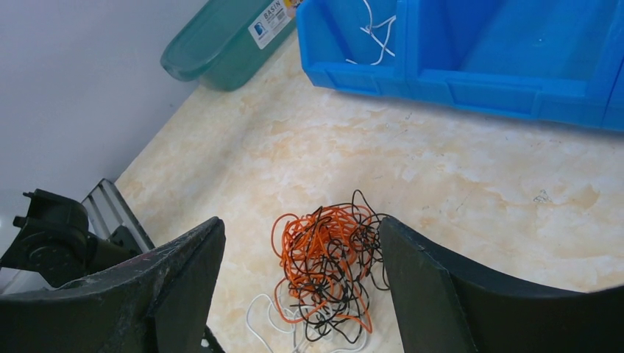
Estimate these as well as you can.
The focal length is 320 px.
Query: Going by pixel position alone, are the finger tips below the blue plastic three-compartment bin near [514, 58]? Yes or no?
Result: Yes.
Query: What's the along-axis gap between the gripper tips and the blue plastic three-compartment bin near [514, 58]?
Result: Approx. 8.7 in.
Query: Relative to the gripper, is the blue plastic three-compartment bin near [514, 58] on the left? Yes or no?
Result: No.
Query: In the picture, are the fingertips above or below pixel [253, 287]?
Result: Above.
